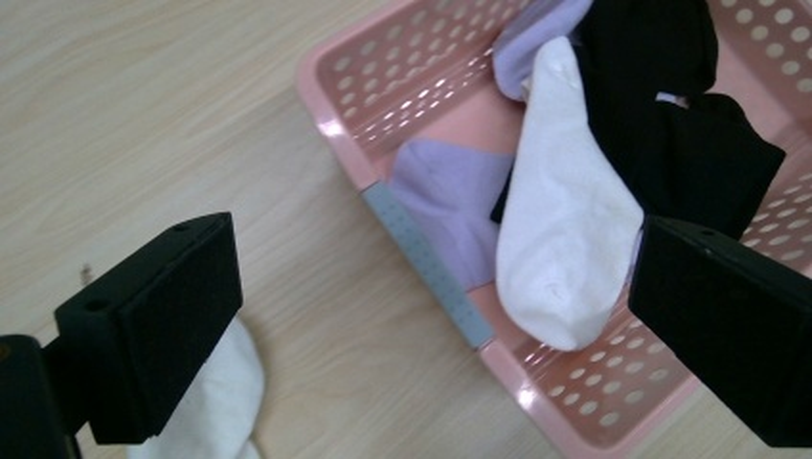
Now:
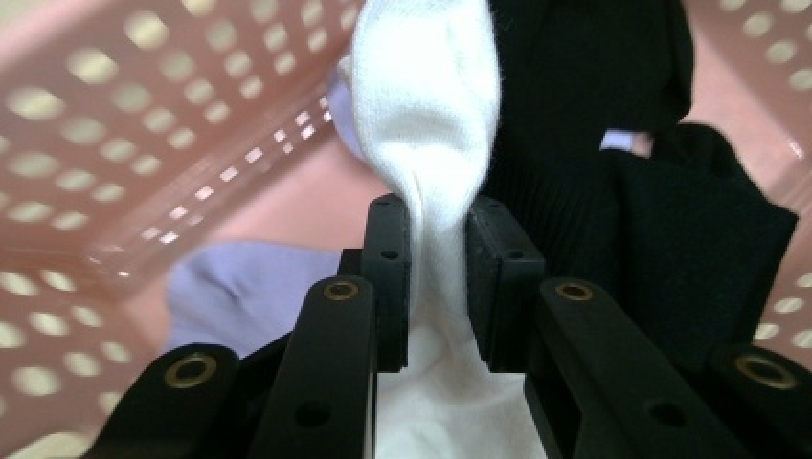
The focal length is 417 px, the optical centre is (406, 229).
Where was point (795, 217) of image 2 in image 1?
[784, 153]
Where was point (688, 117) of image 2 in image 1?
[713, 89]
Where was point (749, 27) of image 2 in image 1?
[754, 35]
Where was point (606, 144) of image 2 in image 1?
[659, 98]
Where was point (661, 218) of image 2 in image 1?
[694, 141]
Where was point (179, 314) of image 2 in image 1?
[398, 176]
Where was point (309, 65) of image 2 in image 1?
[482, 38]
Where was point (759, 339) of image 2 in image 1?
[757, 221]
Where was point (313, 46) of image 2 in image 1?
[485, 28]
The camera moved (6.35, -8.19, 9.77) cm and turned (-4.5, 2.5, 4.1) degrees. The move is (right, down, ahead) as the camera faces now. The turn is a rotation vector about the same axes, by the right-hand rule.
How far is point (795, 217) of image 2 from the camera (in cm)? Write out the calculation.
Same point in image 1: (784, 153)
Lens distortion: small
With the camera's turn undone = (784, 153) rotated by (4.5, -2.5, -4.1) degrees = (752, 96)
Shift in y = 96 - 217 = -121 px
Pixels from centre = 96 - 229 = -133 px
Depth = (focal length * move down - pixels from centre * move ahead) / shift = (417 * (-8.19) - (-133) * 9.77) / (-121) = (-3415.23 - (-1299.41)) / (-121) = -2115.82 / (-121) = 17.5 cm
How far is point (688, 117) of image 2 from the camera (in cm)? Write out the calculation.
Same point in image 1: (713, 89)
Lens distortion: small
With the camera's turn undone = (713, 89) rotated by (4.5, -2.5, -4.1) degrees = (683, 35)
Shift in y = 35 - 117 = -82 px
Pixels from centre = 35 - 229 = -194 px
Depth = (focal length * move down - pixels from centre * move ahead) / shift = (417 * (-8.19) - (-194) * 9.77) / (-82) = (-3415.23 - (-1895.38)) / (-82) = -1519.85 / (-82) = 18.5 cm
